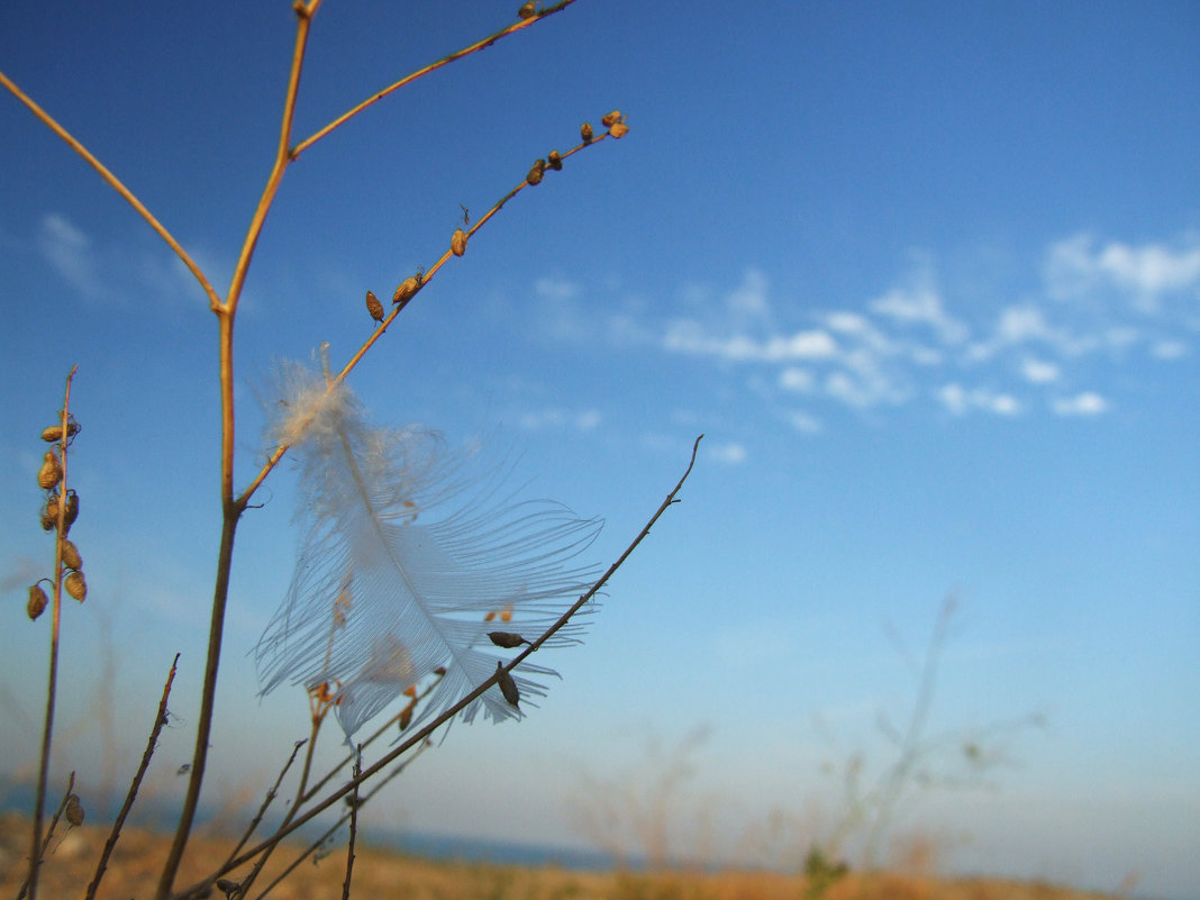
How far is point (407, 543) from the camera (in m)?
0.197
